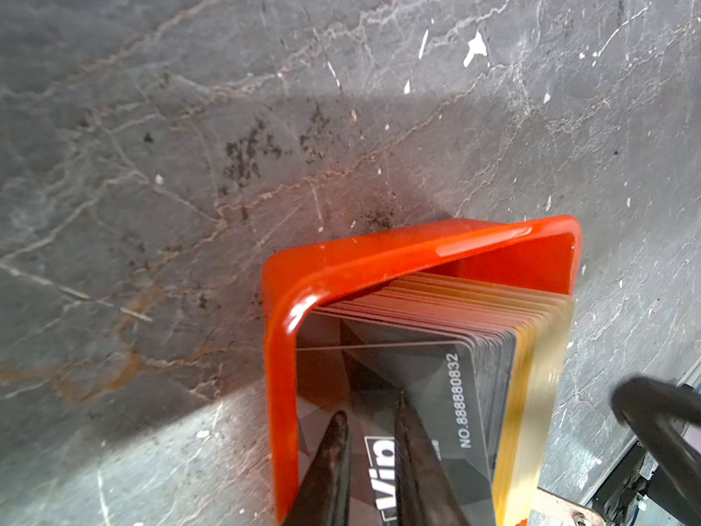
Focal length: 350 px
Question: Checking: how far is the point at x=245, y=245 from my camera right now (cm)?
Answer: 9.4 centimetres

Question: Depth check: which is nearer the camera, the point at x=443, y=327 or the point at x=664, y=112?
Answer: The point at x=443, y=327

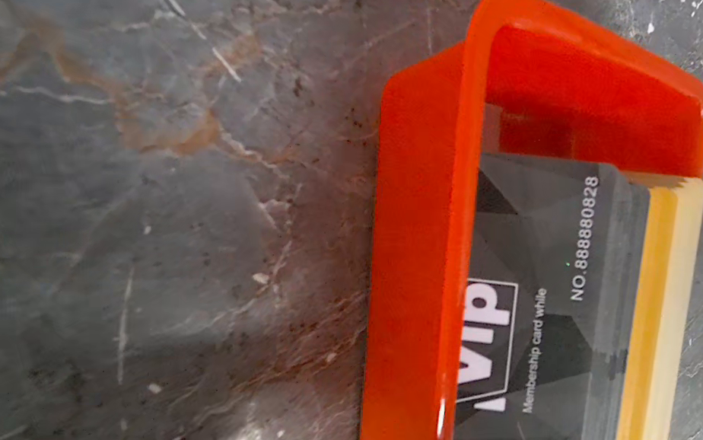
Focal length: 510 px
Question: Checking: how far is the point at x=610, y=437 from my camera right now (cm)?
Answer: 12.1 centimetres

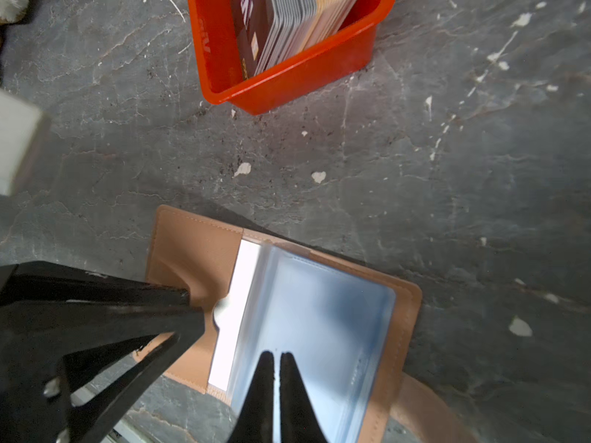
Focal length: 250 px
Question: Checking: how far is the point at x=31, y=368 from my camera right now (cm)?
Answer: 7.5 centimetres

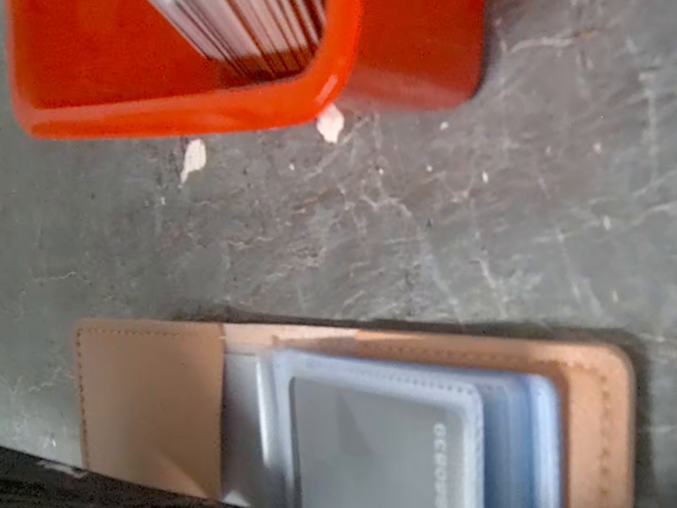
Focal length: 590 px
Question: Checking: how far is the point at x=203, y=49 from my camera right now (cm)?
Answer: 12.8 centimetres

